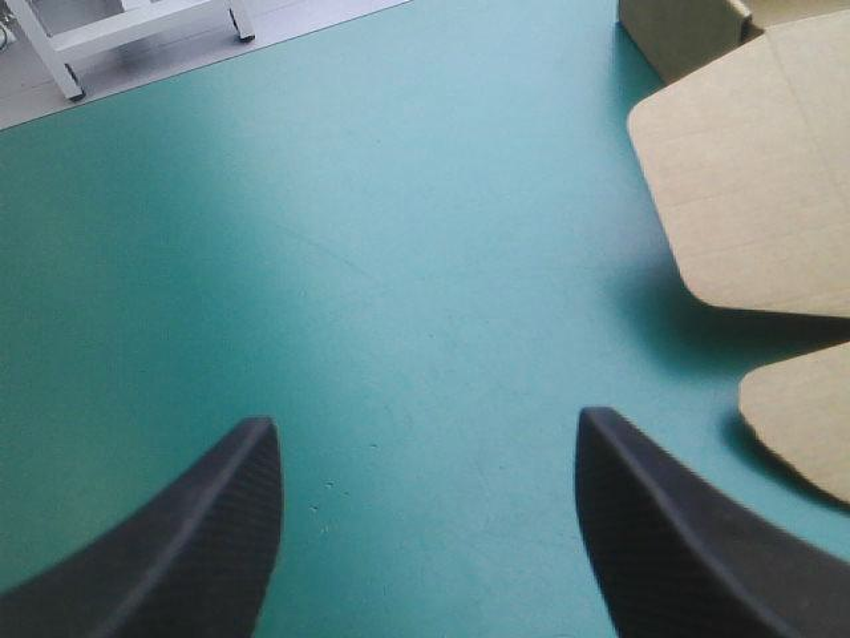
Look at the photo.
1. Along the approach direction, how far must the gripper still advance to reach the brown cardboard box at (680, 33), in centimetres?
Looks like 39.0 cm.
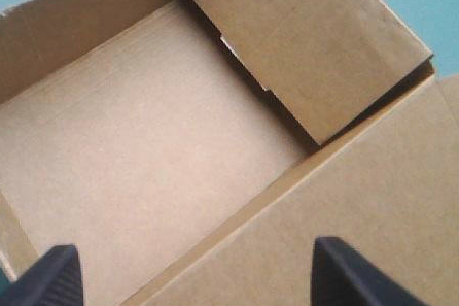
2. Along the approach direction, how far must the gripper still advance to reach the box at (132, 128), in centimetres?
Looks like 27.9 cm.
